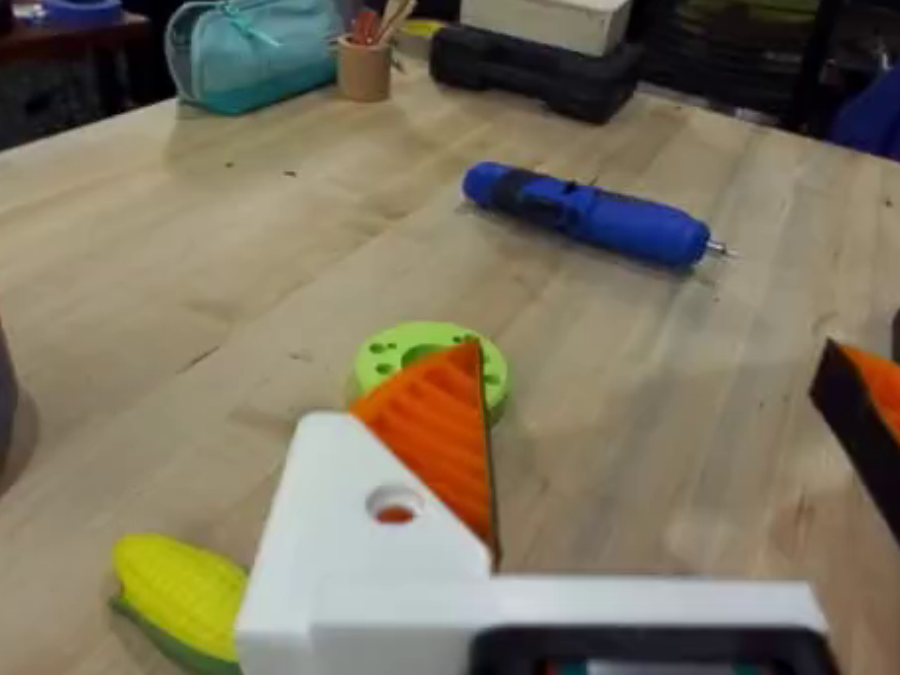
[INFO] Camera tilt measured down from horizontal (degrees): 37 deg
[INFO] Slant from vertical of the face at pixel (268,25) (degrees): 46 deg
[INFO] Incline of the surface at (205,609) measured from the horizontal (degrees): 24 deg
